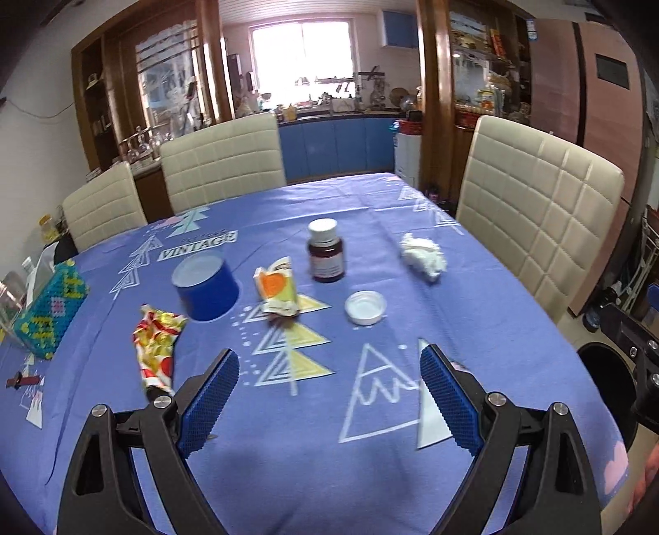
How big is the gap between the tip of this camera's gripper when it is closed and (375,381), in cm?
10.0

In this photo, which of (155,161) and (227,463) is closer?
(227,463)

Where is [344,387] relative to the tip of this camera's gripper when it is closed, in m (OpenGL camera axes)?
(0.013, -0.058, -0.074)

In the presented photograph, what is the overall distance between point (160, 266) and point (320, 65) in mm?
3442

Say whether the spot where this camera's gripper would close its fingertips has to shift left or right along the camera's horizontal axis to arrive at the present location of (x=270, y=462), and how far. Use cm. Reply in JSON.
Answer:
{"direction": "left", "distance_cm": 4.5}

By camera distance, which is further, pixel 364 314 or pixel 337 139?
pixel 337 139

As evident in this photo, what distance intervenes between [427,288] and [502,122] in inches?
18.50

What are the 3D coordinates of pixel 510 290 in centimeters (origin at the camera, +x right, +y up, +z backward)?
(23.4, -1.3, -26.7)

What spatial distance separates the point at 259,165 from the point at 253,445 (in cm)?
72.1

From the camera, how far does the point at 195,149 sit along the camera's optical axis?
629mm

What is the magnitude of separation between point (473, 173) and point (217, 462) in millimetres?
702

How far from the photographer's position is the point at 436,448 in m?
0.150

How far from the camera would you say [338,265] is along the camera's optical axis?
298 millimetres

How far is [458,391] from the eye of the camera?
0.244ft

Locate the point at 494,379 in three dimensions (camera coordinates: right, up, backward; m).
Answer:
(0.153, -0.092, -0.185)

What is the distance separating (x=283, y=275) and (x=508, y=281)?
29.1 cm

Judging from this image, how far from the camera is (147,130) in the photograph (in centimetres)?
117.6

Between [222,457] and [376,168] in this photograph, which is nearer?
[222,457]

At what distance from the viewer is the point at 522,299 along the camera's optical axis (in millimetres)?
251

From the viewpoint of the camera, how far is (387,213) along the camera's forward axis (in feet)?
1.432

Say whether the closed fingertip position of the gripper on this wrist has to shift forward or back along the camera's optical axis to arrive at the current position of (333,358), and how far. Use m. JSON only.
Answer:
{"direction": "forward", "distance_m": 0.098}

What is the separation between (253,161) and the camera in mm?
677

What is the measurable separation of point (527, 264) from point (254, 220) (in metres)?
0.563

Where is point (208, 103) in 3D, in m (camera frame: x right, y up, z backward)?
(-0.737, 1.071, -1.133)

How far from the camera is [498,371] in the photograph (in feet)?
0.623

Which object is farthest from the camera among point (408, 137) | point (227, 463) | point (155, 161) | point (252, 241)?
point (408, 137)

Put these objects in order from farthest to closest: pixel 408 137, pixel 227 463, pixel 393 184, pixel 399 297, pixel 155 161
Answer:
pixel 408 137, pixel 155 161, pixel 393 184, pixel 399 297, pixel 227 463
